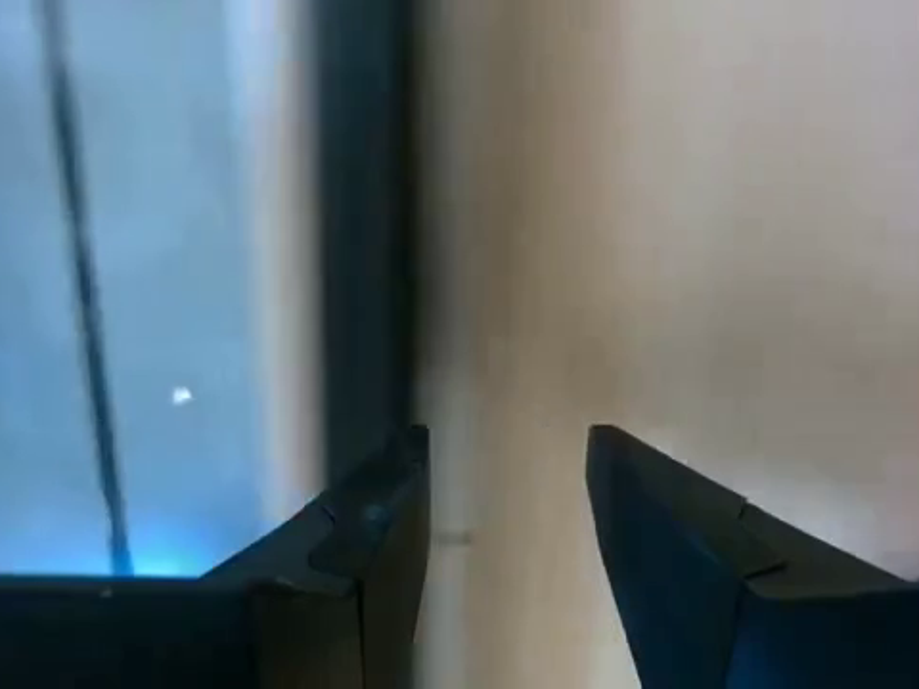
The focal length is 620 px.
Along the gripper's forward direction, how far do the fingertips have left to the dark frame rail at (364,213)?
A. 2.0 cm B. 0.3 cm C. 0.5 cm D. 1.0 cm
A
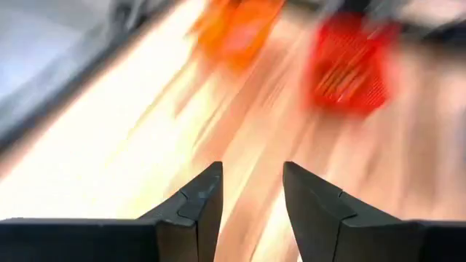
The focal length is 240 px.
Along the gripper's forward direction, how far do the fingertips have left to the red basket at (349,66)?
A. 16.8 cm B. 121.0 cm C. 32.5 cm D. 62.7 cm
C
